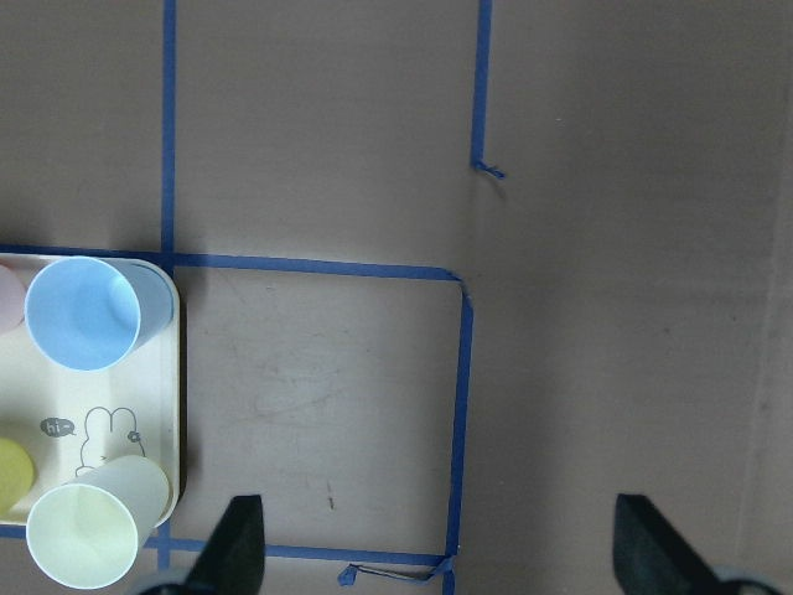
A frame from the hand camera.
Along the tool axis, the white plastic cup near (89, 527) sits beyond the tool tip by 0.250 m.
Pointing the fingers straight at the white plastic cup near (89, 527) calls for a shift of 0.242 m left and 0.138 m down.
